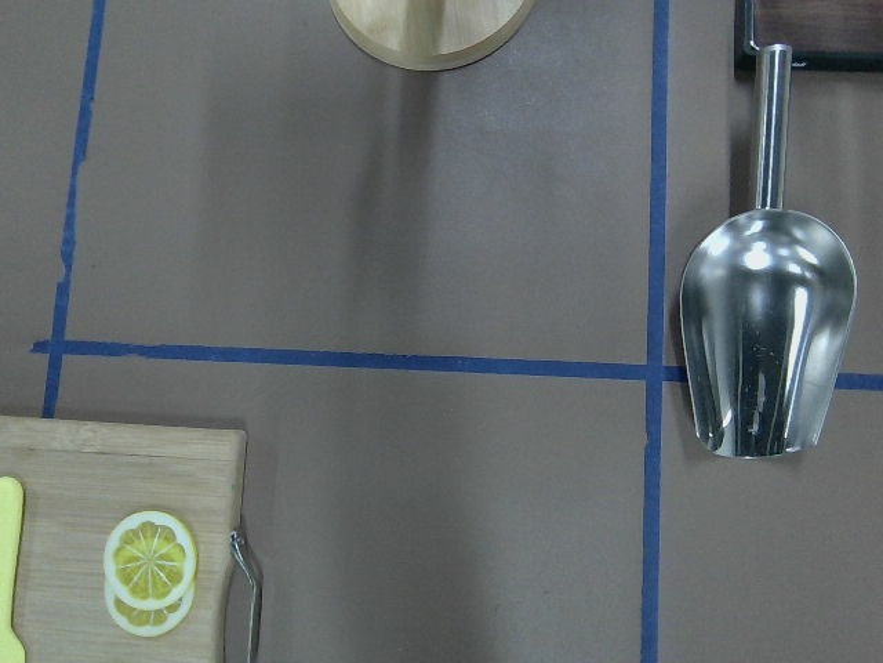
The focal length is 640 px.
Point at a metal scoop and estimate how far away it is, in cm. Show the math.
Position in the image: (767, 286)
Endpoints: (707, 238), (854, 275)
Size in pixels = sqrt((854 - 707)**2 + (275 - 238)**2) = 152 px
Actual size ~ 8.3 cm
Distance from the camera = focal length * actual size / size in pixels = 640 * 8.3 / 152 = 34.9 cm
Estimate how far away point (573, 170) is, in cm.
42.2
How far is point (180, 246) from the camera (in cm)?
43.8
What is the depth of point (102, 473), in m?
0.41
